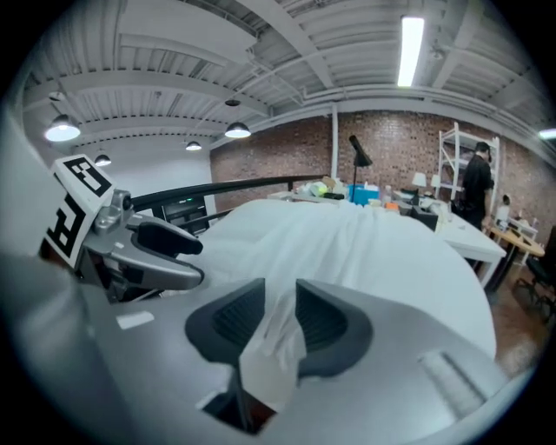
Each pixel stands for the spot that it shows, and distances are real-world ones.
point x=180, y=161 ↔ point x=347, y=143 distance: 6.03 m.
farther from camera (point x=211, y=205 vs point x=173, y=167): Point x=211, y=205.
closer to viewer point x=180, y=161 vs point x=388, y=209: Point x=388, y=209.
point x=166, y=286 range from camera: 0.09 m.
